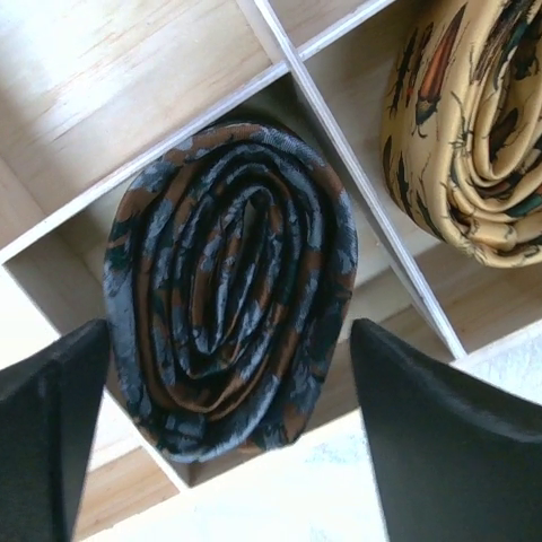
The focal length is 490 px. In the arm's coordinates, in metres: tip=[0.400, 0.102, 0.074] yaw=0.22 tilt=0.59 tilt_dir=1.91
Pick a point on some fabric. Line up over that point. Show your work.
Fabric: at (234, 247)
Going straight down, the gripper lands at: (229, 328)
Offset right in the picture ≈ 0.001 m
Offset up in the picture ≈ 0.024 m
Picture right, in the arm's axes = (cos(yaw), sin(yaw)) = (cos(0.22), sin(0.22)) = (0.976, 0.218)
Picture up, in the arm's axes = (-sin(yaw), cos(yaw)) = (-0.218, 0.976)
Move = offset right × picture right + offset up × picture up = 0.001 × (0.976, 0.218) + 0.024 × (-0.218, 0.976) = (-0.004, 0.024) m
Target = tip + move = (0.400, 0.102) + (-0.004, 0.024) = (0.396, 0.126) m
Distance to move = √((-0.004)² + 0.024²) = 0.024 m
Lined up before moving (within 0.02 m)? 0.024 ≥ 0.02, so no
